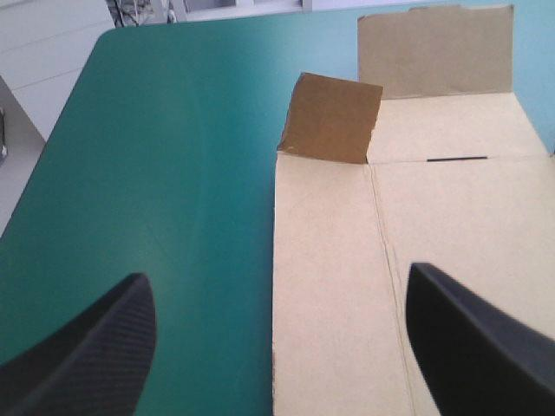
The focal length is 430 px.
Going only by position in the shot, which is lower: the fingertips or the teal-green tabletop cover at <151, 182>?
The fingertips.
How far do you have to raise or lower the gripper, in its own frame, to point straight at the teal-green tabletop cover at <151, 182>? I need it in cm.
Down 8.7 cm.
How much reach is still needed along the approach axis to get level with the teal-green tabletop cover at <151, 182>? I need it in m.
Approx. 0.334 m.
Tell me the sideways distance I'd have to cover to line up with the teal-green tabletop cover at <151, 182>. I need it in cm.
Left 13.1 cm.
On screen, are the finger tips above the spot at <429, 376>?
Yes.
